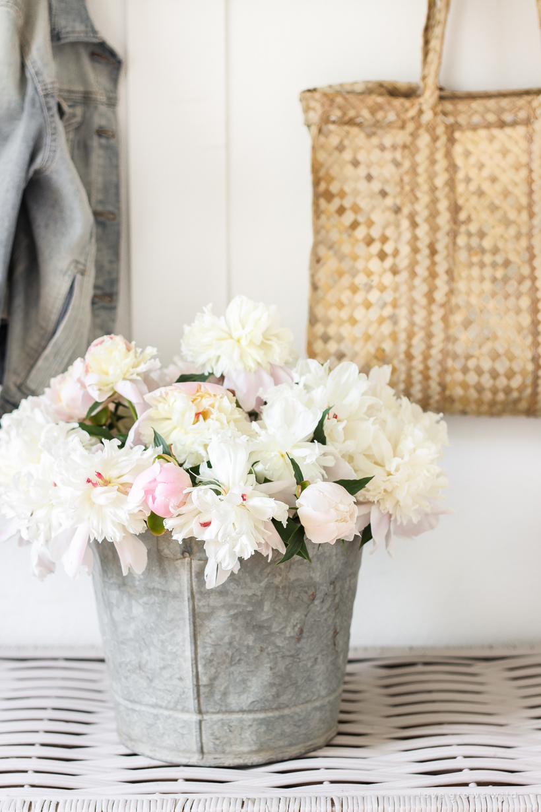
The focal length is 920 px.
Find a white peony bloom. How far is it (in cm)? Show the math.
Position in the image: (400, 456)
Edges: (389, 367), (409, 533)
Size in pixels = √((409 - 389)² + (533 - 367)²) = 167 px
Actual size ≈ 15.9 cm
Distance = focal length · actual size / size in pixels = 920 · 15.9 / 167 = 87.6 cm
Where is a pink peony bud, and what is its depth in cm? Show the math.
Position in the image: (327, 512)
Edges: (309, 484), (348, 541)
Size in pixels = √((348 - 309)² + (541 - 484)²) = 69 px
Actual size ≈ 5.9 cm
Distance = focal length · actual size / size in pixels = 920 · 5.9 / 69 = 78.7 cm
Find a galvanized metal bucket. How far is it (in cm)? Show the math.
Position in the image: (226, 652)
Edges: (107, 652), (346, 652)
Size in pixels = 346 - 107 = 239 px
Actual size ≈ 23.3 cm
Distance = focal length · actual size / size in pixels = 920 · 23.3 / 239 = 89.7 cm
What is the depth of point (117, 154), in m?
1.15
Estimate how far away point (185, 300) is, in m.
1.17
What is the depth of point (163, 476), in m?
0.78
